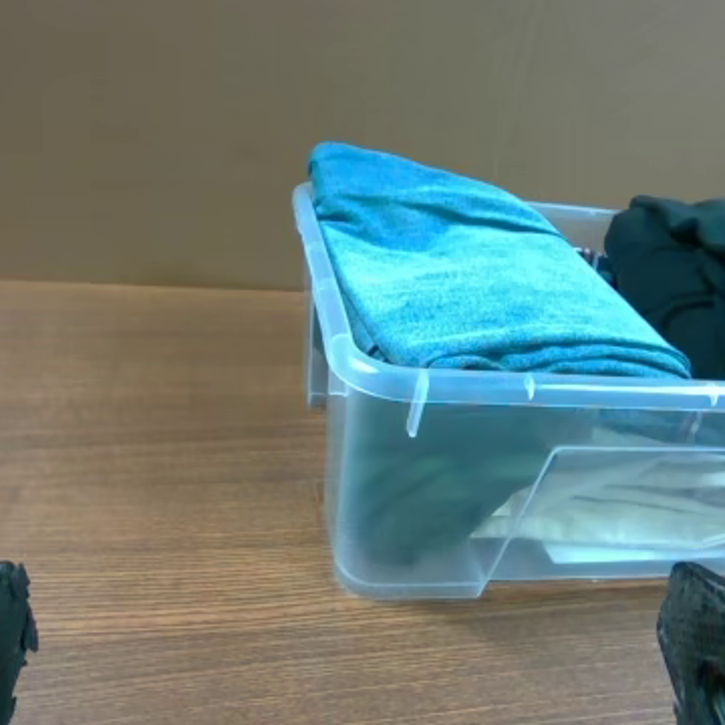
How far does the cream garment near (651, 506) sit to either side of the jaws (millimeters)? 146 millimeters to the right
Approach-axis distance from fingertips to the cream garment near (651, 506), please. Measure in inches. 7.2 inches
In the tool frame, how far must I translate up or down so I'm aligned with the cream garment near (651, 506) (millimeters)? 128 millimeters down
